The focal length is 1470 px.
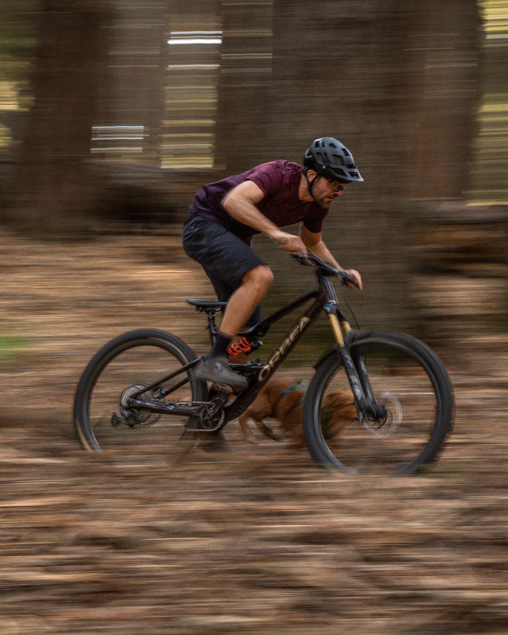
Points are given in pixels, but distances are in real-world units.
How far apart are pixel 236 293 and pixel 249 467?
1000mm

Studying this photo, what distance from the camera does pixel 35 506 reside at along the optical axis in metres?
7.24

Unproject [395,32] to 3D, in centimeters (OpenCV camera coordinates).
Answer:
(109, -220, 1130)

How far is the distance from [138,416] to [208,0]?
17.7m

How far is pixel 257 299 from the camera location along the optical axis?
329 inches

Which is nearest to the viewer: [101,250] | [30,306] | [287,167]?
[287,167]

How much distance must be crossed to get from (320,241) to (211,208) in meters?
0.81

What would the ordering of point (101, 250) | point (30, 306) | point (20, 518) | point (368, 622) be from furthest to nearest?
point (101, 250) > point (30, 306) > point (20, 518) > point (368, 622)

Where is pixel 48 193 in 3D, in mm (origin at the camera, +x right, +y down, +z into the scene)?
(-2649, -1602, 18875)

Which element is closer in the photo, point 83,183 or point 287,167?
point 287,167

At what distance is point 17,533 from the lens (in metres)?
6.66

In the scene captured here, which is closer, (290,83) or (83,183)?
(290,83)

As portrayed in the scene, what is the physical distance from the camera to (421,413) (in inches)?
313

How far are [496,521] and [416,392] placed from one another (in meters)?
1.29

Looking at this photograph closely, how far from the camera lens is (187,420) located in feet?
29.7

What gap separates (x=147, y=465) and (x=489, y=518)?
2514 millimetres

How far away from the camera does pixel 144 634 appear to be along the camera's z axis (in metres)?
5.06

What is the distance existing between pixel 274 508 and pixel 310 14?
5.29 meters

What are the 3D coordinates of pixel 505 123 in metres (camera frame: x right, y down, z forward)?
(3.66, -2.82, 21.30)

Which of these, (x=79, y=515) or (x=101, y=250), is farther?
(x=101, y=250)

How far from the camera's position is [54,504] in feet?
23.9

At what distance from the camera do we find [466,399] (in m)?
10.9

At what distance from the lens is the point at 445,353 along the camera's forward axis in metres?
12.3
